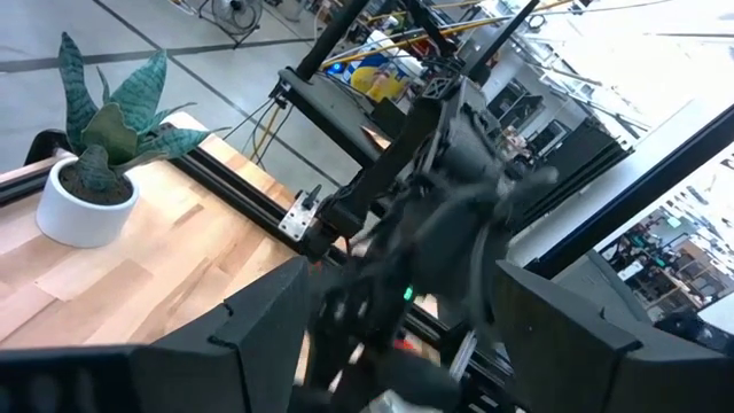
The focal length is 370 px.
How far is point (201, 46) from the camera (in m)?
3.12
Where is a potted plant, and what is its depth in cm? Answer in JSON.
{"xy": [118, 139], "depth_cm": 39.5}
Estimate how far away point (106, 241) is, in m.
0.49
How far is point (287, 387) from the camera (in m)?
0.09
